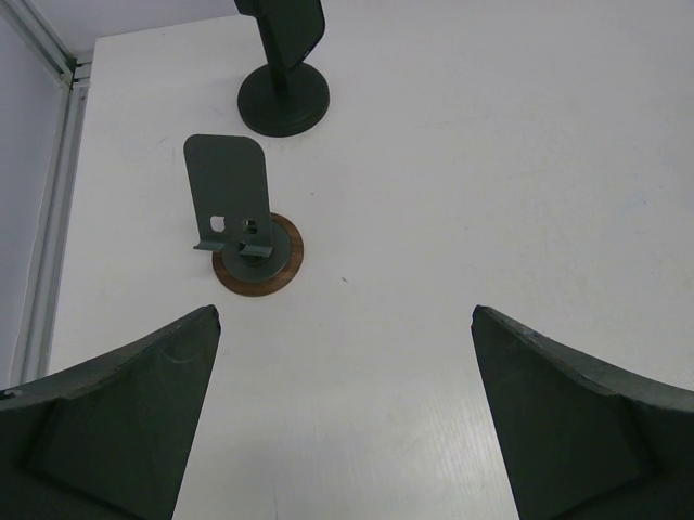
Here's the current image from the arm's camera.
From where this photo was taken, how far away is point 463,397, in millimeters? ~363mm
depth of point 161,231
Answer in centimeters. ~45.4cm
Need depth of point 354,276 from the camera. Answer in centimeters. ~41.6cm
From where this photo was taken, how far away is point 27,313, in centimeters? ~47.4cm
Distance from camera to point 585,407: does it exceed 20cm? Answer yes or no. No
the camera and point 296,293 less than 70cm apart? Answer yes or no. Yes
